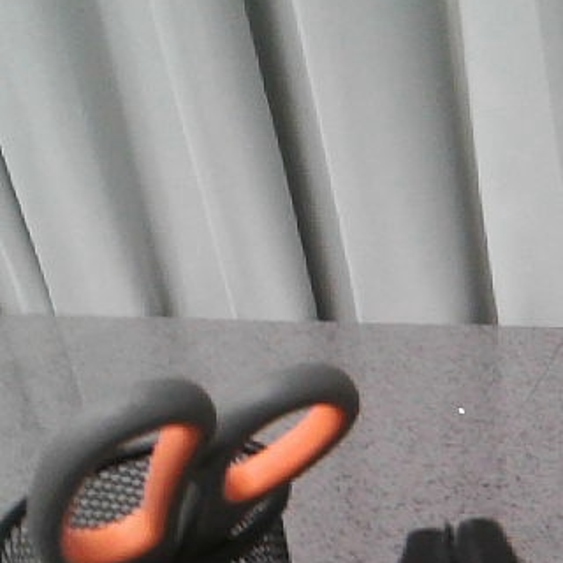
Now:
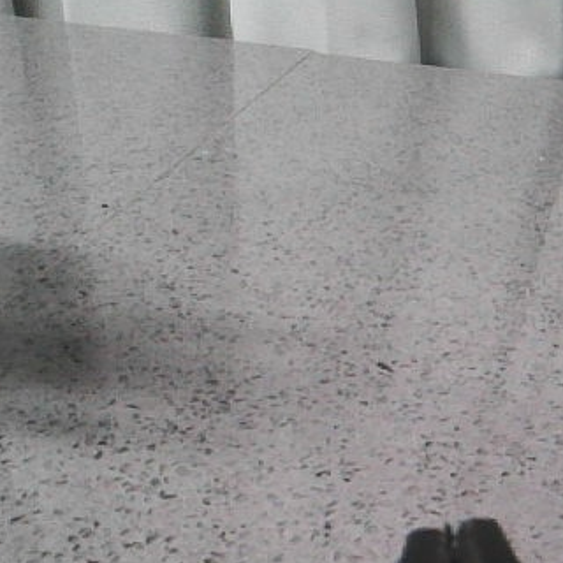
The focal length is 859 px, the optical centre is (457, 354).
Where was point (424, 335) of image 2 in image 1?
out of view
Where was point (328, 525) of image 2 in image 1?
out of view
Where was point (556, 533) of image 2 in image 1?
out of view
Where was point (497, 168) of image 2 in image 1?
out of view
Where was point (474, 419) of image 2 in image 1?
out of view
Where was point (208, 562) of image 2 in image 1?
out of view
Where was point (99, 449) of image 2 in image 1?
out of view
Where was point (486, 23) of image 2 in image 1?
out of view
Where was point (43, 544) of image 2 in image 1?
out of view
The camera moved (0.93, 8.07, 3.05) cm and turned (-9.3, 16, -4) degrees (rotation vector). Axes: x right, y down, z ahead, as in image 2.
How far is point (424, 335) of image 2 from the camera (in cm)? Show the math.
Match in image 1: out of view, so can't triangulate
Depth: about 27.7 cm
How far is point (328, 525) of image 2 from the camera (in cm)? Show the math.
Match in image 1: out of view, so can't triangulate
Depth: about 20.2 cm
